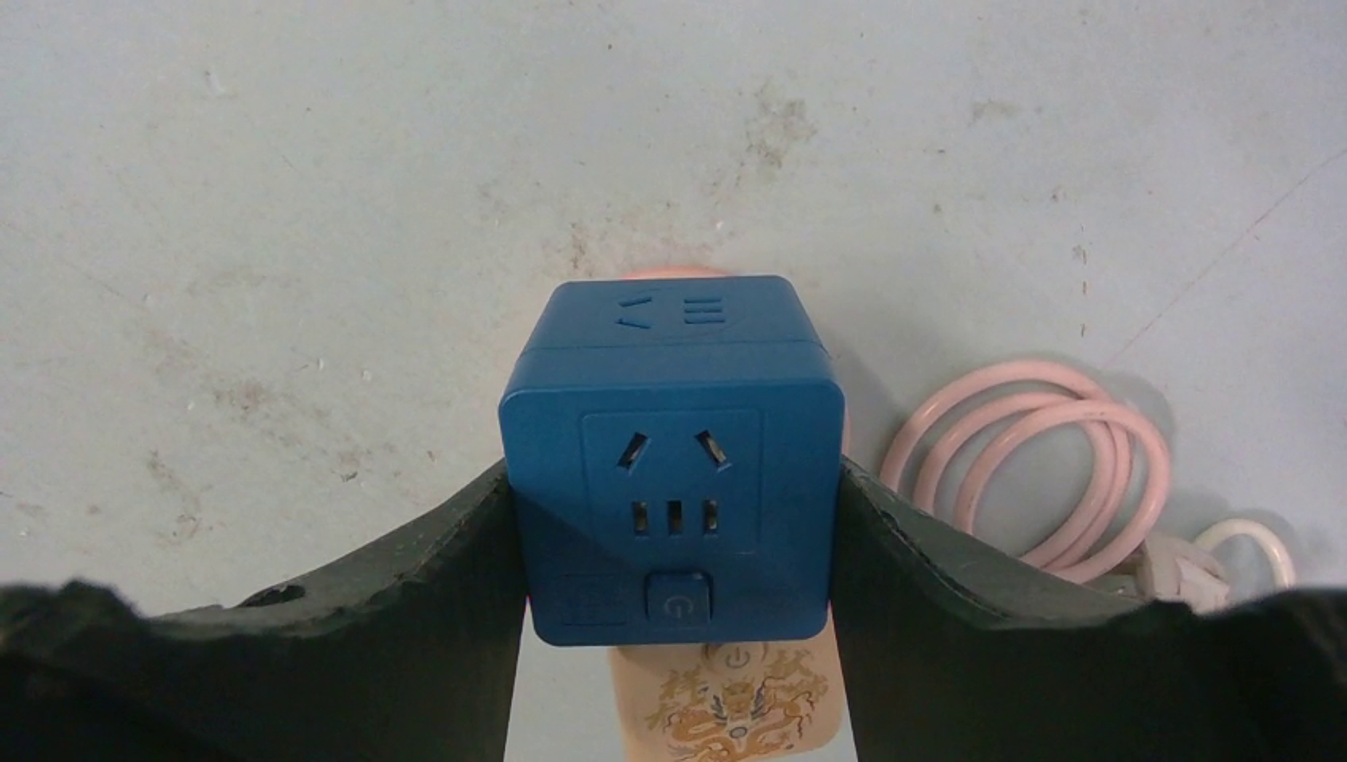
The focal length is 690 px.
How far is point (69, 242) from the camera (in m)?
0.183
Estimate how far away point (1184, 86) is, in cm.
20.4
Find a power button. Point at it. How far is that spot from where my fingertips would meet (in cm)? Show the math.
Where the fingertips would meet: at (675, 464), depth ~ 14.9 cm
Power button: at (675, 591), depth ~ 12.9 cm
Ahead = object depth - fingertip depth = 12.9 - 14.9 = -2.0 cm
Right of the fingertips ~ 0.0 cm
Down from the fingertips ~ 2.2 cm
Total distance = sqrt(ahead**2 + right**2 + down**2) = sqrt((-2.0)**2 + 0.0**2 + 2.2**2) = 3.0 cm
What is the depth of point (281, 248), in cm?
19.1
